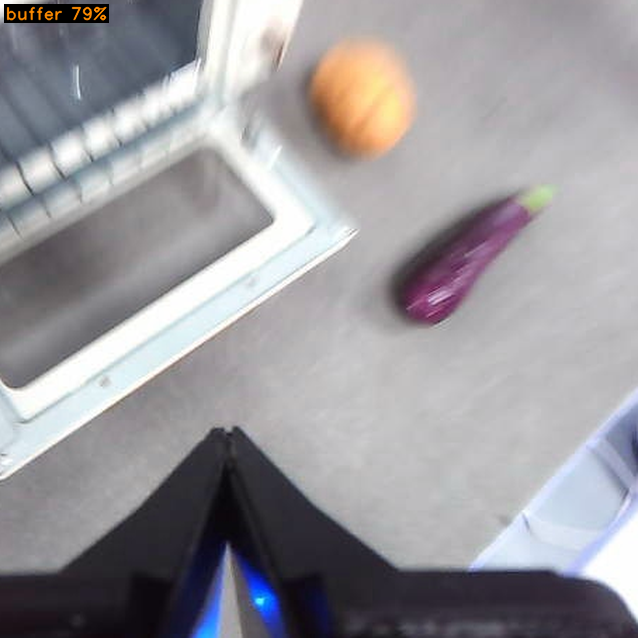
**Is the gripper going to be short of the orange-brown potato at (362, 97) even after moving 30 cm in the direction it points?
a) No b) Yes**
b

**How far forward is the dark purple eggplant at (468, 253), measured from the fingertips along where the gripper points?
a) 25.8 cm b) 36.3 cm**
b

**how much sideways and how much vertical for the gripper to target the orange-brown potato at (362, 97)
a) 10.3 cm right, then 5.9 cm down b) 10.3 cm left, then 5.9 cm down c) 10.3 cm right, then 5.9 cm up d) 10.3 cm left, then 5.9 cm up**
c

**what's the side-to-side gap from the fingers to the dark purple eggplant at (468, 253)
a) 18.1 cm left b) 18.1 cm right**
b

